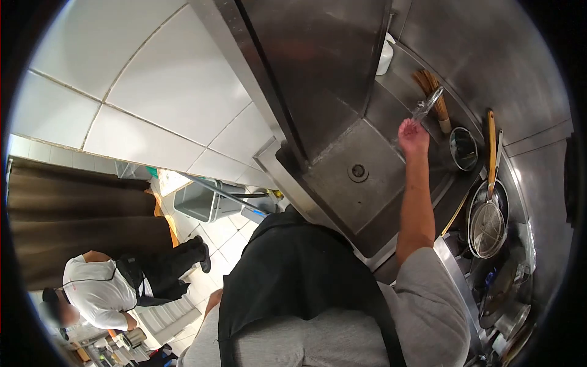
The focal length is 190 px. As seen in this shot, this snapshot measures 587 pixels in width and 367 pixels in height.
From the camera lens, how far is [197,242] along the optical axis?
4.782 feet

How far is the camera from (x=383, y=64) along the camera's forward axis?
539 mm

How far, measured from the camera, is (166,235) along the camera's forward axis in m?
1.43

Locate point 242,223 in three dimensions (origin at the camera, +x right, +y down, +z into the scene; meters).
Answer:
(-0.405, 0.358, 1.470)

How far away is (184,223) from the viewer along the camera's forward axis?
1.54 meters

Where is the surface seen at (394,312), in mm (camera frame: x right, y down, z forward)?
(131, 170, 168)

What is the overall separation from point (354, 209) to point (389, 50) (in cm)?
76.3

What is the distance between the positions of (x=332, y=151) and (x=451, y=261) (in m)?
0.77

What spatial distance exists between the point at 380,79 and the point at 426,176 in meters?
0.45

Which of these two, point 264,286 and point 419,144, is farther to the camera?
point 419,144

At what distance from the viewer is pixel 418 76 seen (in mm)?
461

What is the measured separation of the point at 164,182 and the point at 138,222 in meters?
1.23

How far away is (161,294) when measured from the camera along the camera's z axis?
767 mm

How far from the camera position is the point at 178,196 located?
109.3cm

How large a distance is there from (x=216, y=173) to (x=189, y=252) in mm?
1116

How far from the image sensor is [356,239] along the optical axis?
0.94 meters

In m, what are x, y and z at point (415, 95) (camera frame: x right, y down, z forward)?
(0.490, -0.333, 0.576)

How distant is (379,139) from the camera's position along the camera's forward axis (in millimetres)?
918

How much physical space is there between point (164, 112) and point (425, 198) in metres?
0.65
